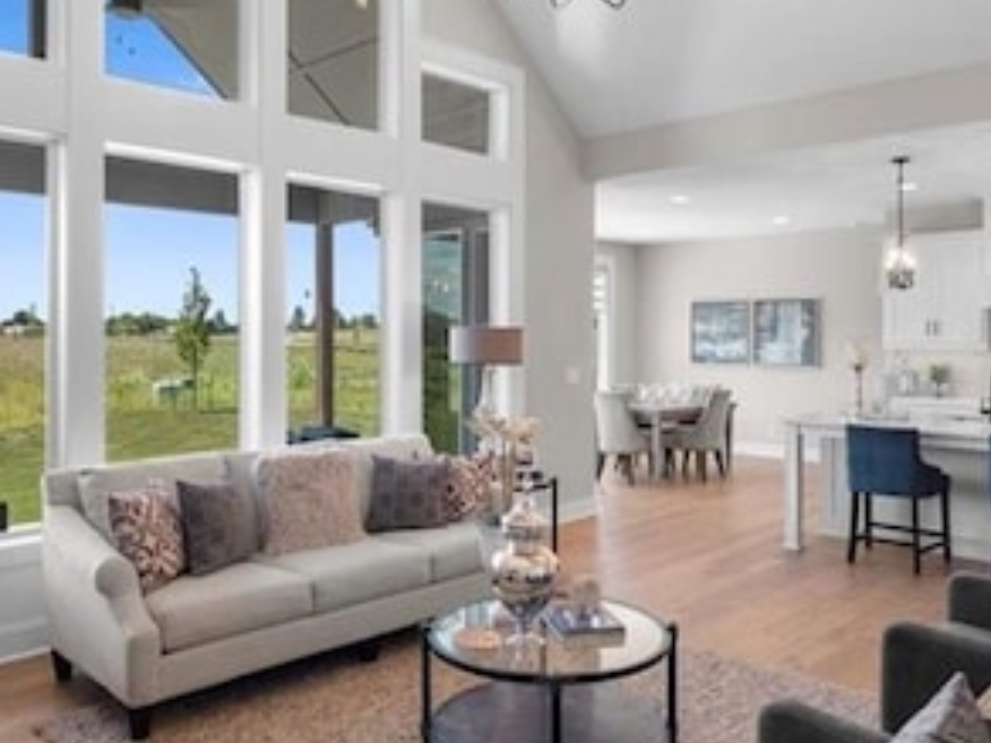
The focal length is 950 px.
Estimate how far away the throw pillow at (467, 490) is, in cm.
474.0
